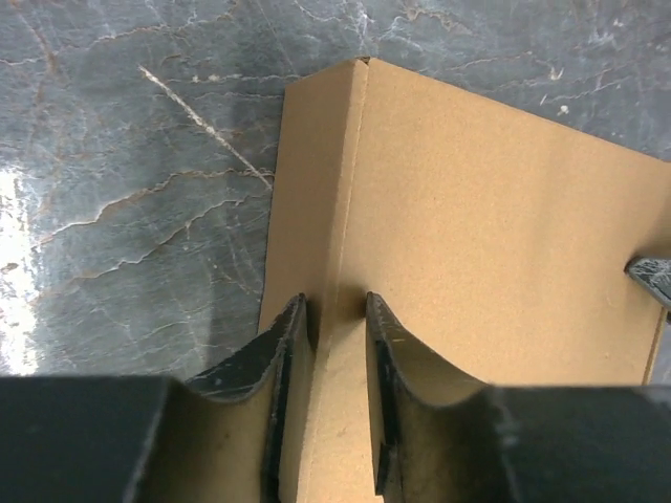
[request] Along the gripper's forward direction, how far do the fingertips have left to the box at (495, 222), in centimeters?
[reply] 4
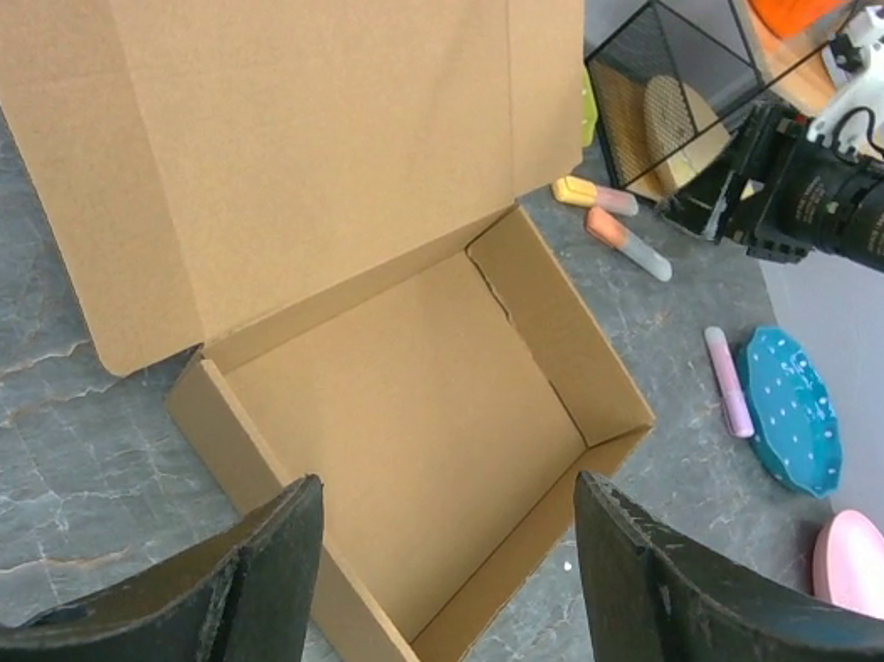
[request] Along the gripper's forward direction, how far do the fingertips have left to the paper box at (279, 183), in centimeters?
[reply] 18
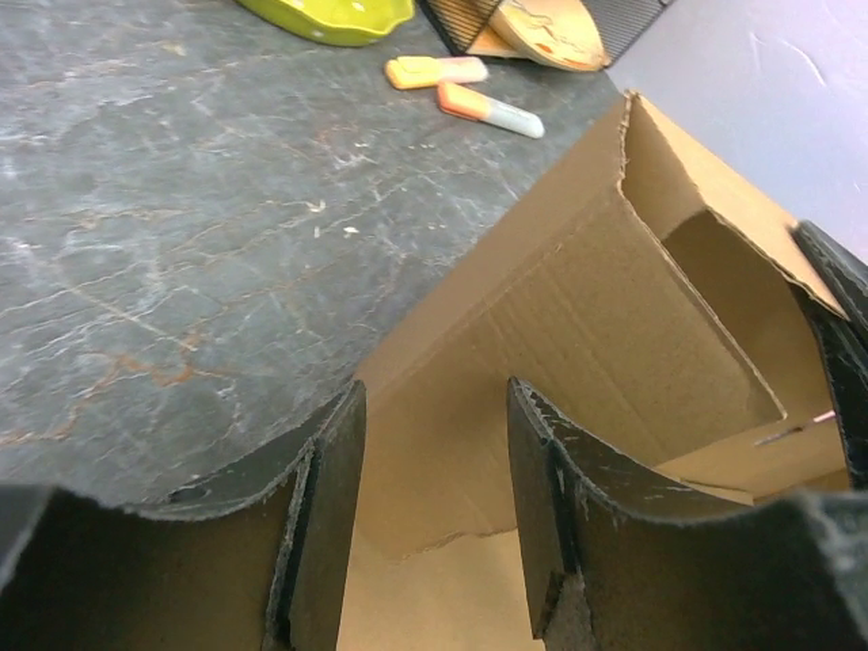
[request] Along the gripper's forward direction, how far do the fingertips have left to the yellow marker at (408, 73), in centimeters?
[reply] 33
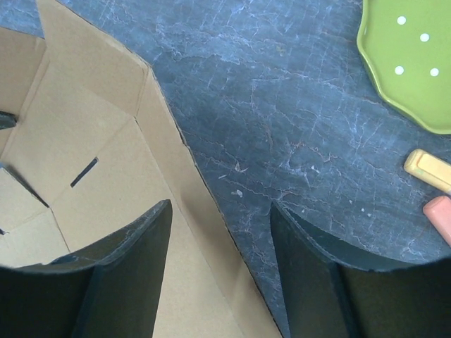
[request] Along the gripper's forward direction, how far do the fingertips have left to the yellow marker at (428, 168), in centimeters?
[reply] 7
